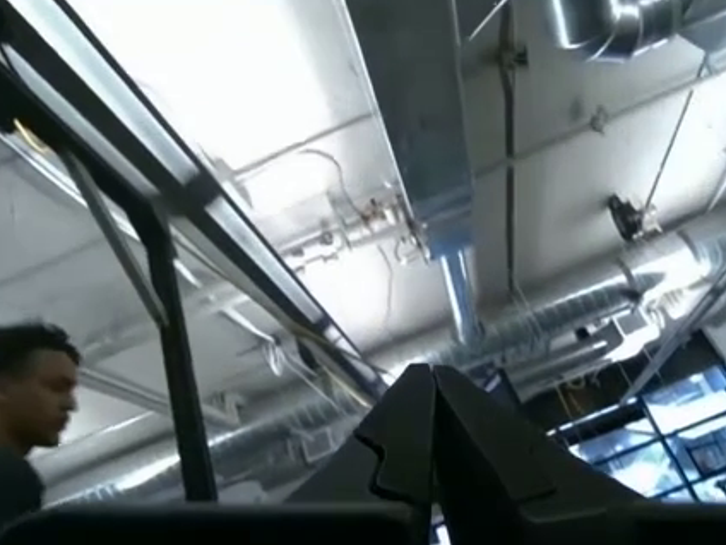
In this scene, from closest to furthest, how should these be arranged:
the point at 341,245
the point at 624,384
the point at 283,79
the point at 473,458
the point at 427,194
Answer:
the point at 473,458 < the point at 283,79 < the point at 427,194 < the point at 341,245 < the point at 624,384

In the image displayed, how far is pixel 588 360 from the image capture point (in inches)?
180.36

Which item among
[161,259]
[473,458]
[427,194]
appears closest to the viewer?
[473,458]

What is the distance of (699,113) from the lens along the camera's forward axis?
9.664ft

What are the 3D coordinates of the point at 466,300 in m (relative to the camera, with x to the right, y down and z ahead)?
(0.661, 0.182, 3.516)

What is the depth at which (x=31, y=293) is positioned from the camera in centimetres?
281.8

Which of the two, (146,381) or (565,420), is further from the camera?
(565,420)

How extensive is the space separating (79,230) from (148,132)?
1380 millimetres

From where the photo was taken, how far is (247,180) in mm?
2511

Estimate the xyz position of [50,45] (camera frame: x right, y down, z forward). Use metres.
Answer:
(-0.643, -0.467, 1.173)

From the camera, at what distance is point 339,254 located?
2915mm

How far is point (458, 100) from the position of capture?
2.035 m

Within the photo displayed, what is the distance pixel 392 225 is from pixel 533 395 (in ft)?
9.934

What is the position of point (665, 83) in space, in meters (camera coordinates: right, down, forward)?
(1.506, -0.941, 2.723)

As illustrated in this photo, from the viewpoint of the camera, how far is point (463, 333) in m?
3.929

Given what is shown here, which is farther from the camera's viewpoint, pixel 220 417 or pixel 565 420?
pixel 565 420

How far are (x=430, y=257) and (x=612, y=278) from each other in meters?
1.661

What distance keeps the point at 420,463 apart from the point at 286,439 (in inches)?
171.82

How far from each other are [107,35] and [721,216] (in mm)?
3693

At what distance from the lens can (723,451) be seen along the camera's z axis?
172.55 inches

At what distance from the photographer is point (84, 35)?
121.1 cm

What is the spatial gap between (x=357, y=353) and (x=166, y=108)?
1597 mm

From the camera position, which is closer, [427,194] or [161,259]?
[161,259]
